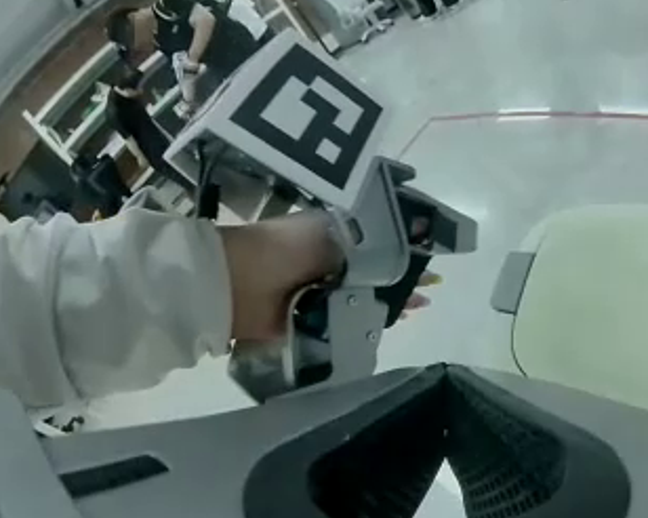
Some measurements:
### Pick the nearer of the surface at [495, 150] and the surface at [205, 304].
Going with the surface at [205, 304].

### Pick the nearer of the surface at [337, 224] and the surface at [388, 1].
Going with the surface at [337, 224].

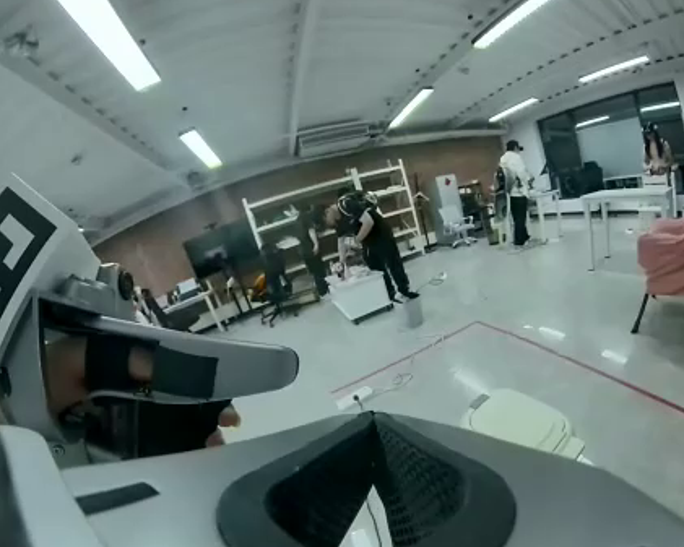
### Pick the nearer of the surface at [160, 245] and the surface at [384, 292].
Going with the surface at [384, 292].

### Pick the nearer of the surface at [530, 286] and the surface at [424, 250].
Going with the surface at [530, 286].

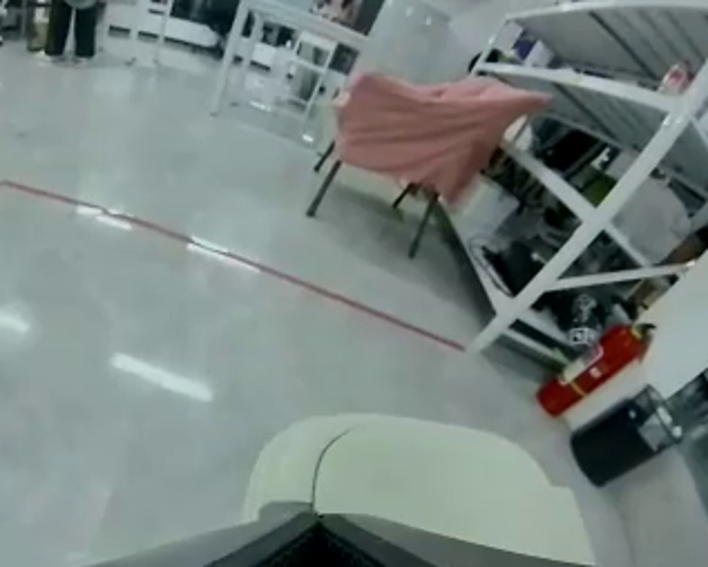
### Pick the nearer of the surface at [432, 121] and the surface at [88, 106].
Going with the surface at [432, 121].

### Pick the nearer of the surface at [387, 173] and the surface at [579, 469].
Going with the surface at [579, 469].

